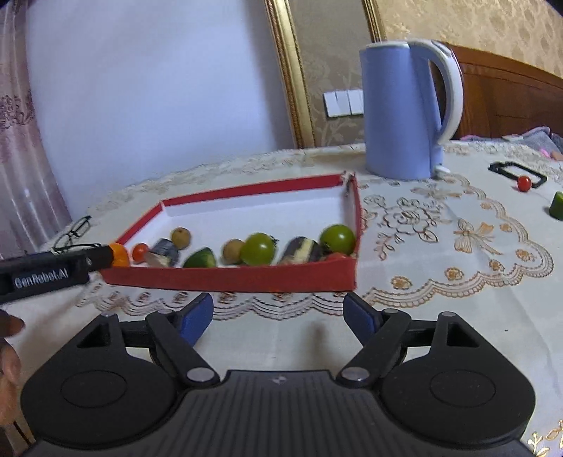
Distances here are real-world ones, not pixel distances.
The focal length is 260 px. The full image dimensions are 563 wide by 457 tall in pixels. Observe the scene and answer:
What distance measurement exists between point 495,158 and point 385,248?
1.448 feet

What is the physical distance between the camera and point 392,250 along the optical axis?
0.243m

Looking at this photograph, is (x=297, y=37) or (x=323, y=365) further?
(x=297, y=37)

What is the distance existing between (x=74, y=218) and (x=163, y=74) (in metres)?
0.872

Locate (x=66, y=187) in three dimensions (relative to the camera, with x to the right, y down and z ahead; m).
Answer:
(-1.079, -0.238, 1.005)

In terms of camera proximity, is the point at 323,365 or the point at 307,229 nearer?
the point at 323,365

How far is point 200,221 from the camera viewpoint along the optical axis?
388 mm

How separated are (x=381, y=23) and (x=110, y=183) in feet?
4.283

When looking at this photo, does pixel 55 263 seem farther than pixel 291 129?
No

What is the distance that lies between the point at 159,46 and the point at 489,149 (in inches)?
45.81

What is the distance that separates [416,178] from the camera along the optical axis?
377 millimetres

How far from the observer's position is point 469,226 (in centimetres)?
24.3

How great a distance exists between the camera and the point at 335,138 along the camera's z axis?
0.891m

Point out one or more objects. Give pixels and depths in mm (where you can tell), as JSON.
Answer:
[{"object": "blue kettle", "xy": [405, 112], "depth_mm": 336}, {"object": "red tray", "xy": [228, 279], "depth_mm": 227}, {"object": "loose red tomato", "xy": [524, 183]}, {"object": "green wedge", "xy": [199, 259], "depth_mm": 250}]

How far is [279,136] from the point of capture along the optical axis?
0.969m

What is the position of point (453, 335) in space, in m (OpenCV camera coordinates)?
(0.062, 0.036, 0.074)

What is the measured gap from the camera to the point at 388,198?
1.118 ft

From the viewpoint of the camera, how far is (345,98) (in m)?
0.816
